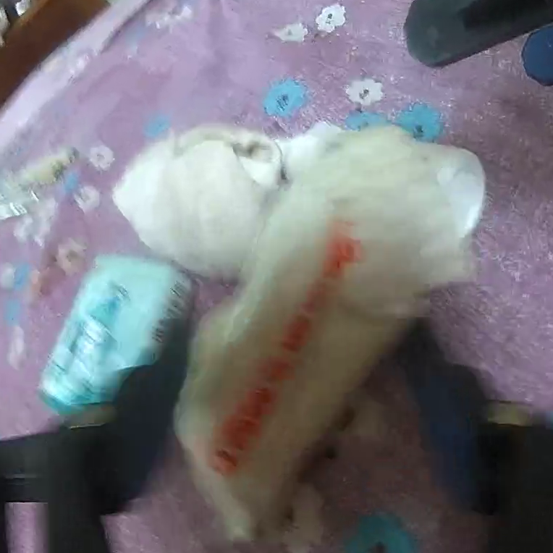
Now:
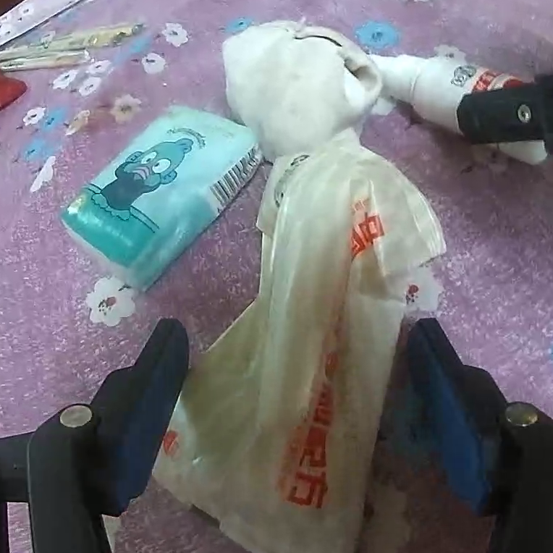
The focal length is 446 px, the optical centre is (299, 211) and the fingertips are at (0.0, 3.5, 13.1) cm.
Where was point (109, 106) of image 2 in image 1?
[56, 259]
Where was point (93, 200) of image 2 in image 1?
[56, 374]
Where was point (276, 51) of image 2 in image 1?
[169, 178]
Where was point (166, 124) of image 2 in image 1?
[97, 282]
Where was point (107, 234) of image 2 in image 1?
[73, 406]
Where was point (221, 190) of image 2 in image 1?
[161, 334]
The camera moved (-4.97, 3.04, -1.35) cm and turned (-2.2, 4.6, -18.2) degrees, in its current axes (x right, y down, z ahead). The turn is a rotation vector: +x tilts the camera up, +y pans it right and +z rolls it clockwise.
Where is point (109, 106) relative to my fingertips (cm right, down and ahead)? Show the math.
Match in image 1: (56, 259)
Lens distortion: too large to triangulate
Depth ~ 23.2 cm
Right of the camera ~ -10.8 cm
Down from the camera ~ -6.0 cm
Offset = (right, down, depth) - fingertips = (-10.8, -6.0, 23.2) - (0.0, 3.5, 13.1) = (-10.8, -9.5, 10.1) cm
Between the fingers? no
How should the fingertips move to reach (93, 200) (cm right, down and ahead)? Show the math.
Match in image 1: (56, 374)
Lens distortion: too large to triangulate
Depth ~ 16.1 cm
Right of the camera ~ -8.0 cm
Down from the camera ~ -0.4 cm
Offset = (right, down, depth) - fingertips = (-8.0, -0.4, 16.1) - (0.0, 3.5, 13.1) = (-8.0, -3.9, 3.0) cm
Between the fingers? no
